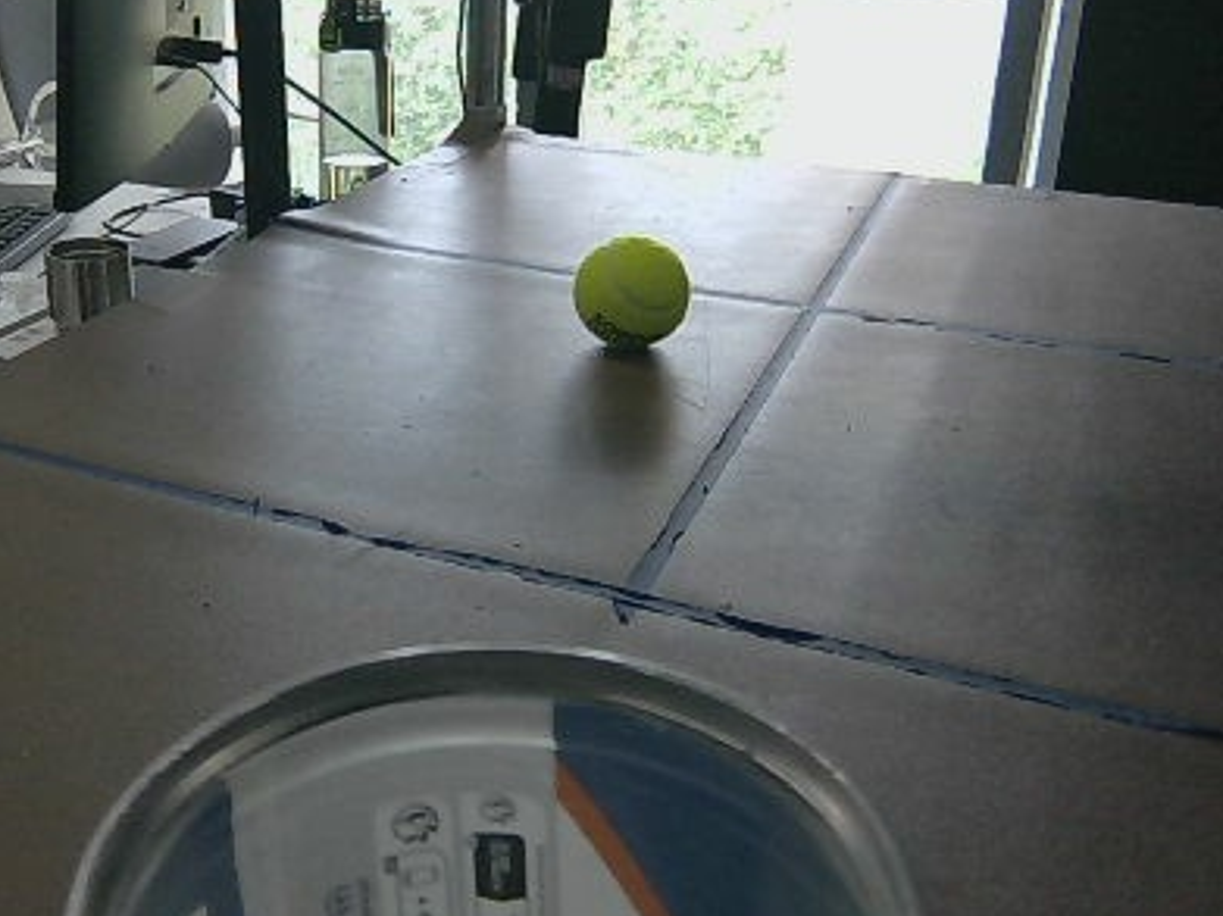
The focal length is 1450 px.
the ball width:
66 mm
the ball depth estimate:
833 mm
